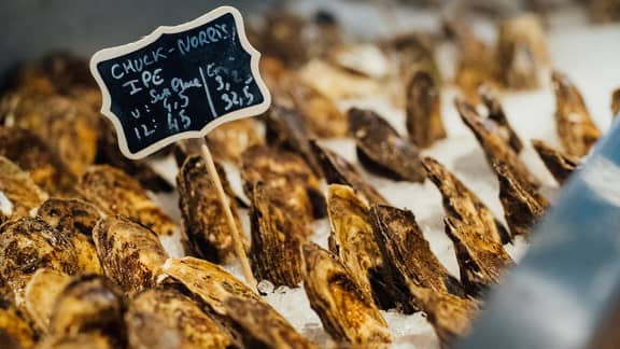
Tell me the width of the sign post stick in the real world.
0.003 m

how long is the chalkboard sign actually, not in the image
0.094 m

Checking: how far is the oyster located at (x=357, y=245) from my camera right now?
0.626 m

